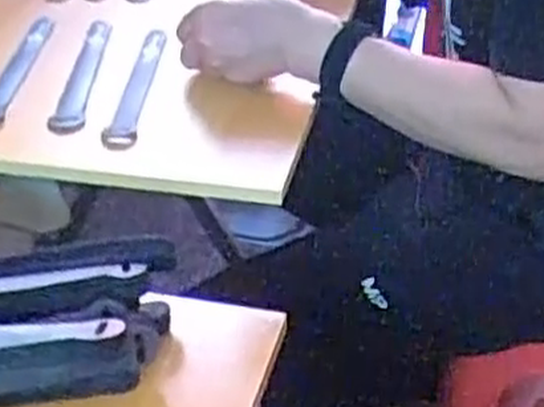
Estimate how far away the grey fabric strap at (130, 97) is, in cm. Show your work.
Endpoints: (165, 34), (113, 149)
Physical size: about 11.3 cm
Size in pixels = sqrt((165 - 113)^2 + (149 - 34)^2) = 126 px
Focal length: about 900 px
Depth = focal length * physical size / size in pixels = 900 * 11.3 / 126 = 80.7 cm
